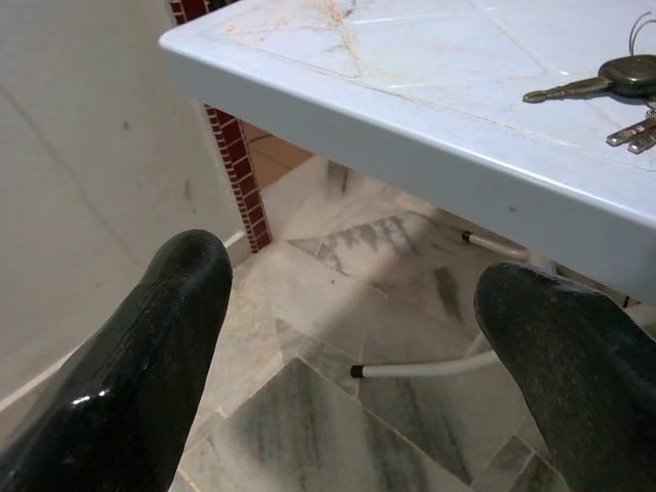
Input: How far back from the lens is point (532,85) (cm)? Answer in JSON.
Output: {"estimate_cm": 25}
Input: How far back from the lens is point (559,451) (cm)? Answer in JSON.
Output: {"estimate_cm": 7}
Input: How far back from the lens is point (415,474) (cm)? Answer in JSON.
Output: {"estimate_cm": 78}
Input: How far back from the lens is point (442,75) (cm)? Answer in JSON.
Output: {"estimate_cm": 27}
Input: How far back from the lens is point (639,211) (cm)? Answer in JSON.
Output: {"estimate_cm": 17}
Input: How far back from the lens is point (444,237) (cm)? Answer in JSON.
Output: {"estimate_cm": 112}
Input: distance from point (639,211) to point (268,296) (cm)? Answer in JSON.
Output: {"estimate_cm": 91}
